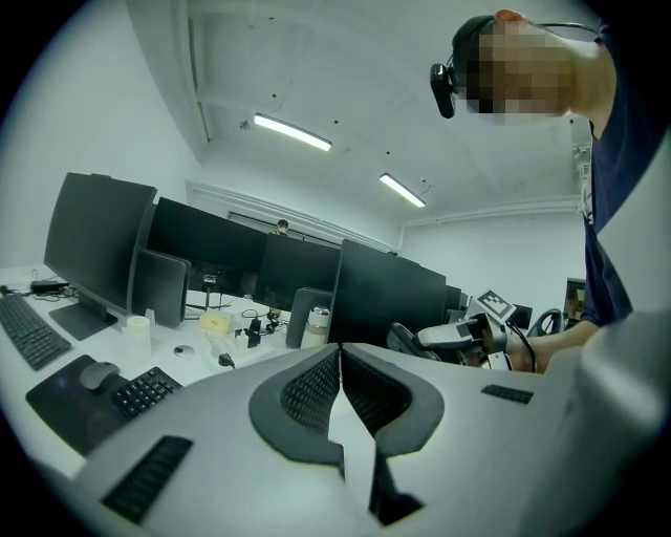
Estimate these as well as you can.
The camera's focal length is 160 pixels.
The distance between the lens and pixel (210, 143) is 90.2 inches.
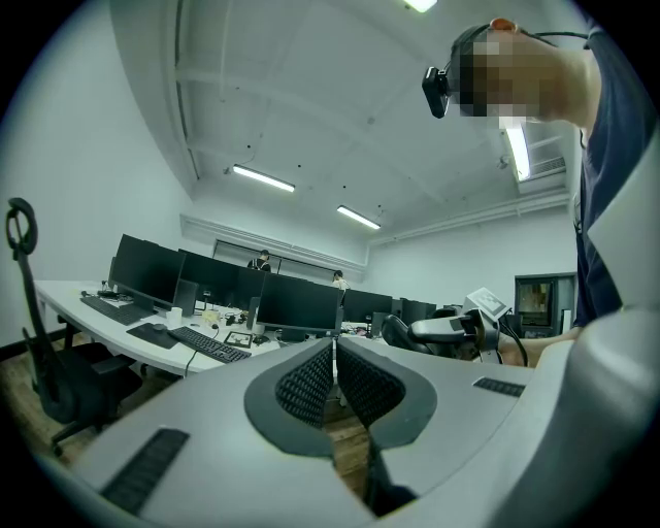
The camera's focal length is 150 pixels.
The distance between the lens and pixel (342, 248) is 183.3 inches.
